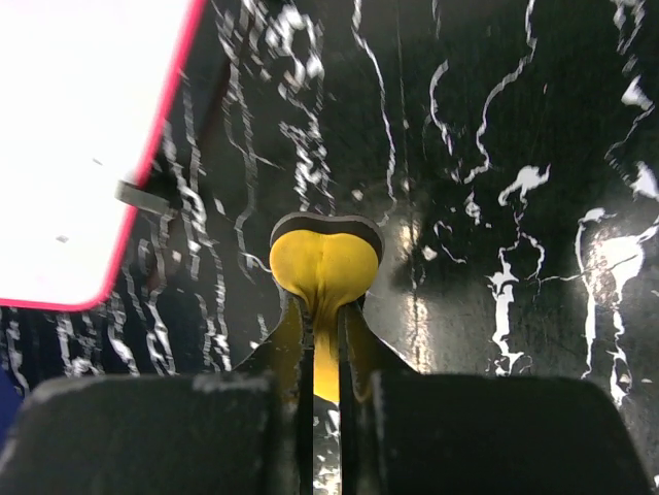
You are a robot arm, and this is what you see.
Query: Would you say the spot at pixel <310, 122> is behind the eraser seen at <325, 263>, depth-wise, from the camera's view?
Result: Yes
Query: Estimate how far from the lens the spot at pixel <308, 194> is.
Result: Close to 0.231 m.
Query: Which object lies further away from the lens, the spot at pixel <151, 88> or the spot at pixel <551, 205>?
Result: That's the spot at pixel <151, 88>.
